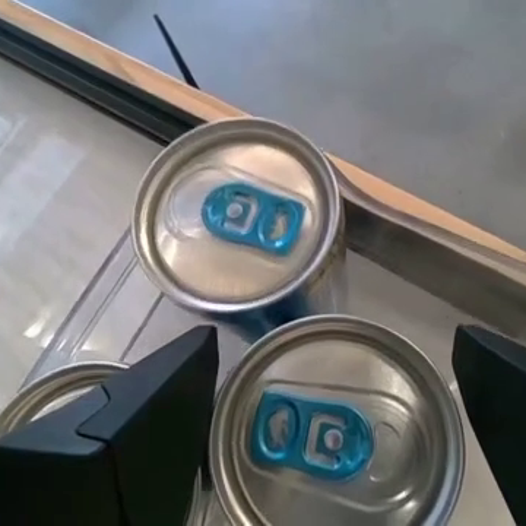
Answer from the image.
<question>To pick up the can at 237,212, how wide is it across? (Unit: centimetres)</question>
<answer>4.9 centimetres</answer>
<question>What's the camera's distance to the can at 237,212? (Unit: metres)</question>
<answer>0.111 metres</answer>
